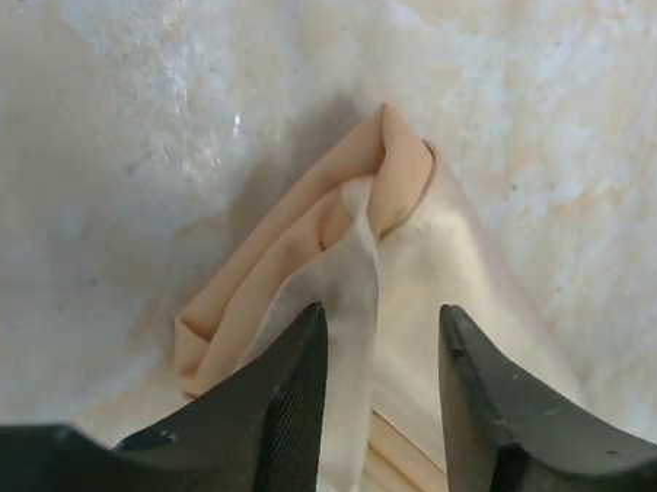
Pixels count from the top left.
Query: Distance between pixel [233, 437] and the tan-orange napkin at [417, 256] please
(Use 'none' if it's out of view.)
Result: 9.9 cm.
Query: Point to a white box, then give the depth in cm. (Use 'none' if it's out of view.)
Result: none
